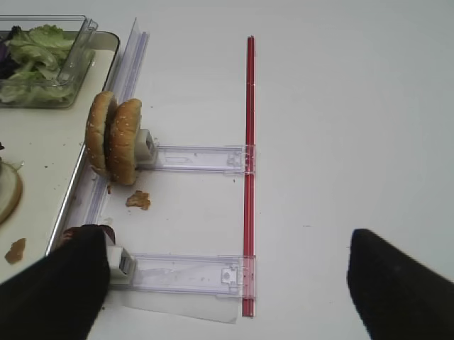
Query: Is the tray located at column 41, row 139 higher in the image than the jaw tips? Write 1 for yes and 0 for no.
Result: 1
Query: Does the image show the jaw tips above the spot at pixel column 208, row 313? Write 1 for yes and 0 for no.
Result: 1
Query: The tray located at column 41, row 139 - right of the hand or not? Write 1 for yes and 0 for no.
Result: 0
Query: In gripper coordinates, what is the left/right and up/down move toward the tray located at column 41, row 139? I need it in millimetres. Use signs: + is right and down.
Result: (-225, 59)
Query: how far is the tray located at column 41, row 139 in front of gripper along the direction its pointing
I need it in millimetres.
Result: 304
